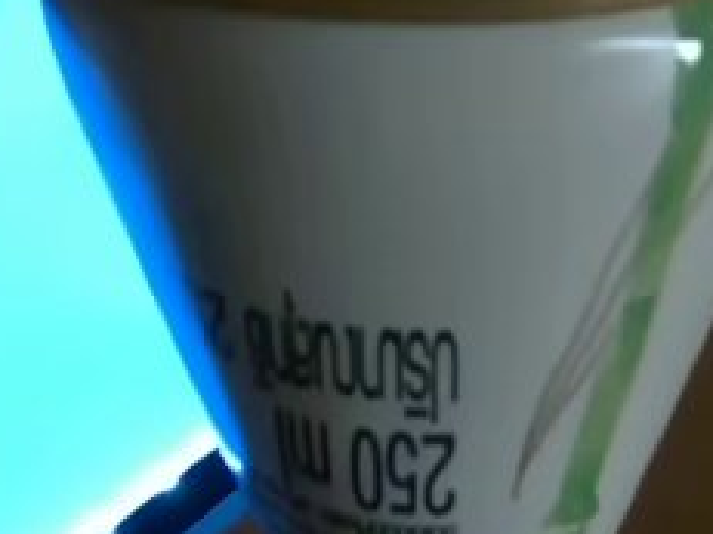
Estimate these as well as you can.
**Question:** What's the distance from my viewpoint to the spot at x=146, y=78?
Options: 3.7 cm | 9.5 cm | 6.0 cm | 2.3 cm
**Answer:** 6.0 cm

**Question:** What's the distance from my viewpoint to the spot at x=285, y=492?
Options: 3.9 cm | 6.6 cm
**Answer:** 6.6 cm

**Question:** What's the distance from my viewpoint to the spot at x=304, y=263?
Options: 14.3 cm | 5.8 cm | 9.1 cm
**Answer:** 5.8 cm

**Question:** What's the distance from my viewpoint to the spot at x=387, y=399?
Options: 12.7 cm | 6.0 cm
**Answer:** 6.0 cm

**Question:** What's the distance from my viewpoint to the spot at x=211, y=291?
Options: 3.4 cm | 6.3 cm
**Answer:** 6.3 cm

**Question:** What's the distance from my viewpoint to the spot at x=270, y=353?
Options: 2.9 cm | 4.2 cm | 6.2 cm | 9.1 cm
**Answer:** 6.2 cm

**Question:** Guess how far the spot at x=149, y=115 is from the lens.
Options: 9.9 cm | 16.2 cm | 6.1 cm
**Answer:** 6.1 cm

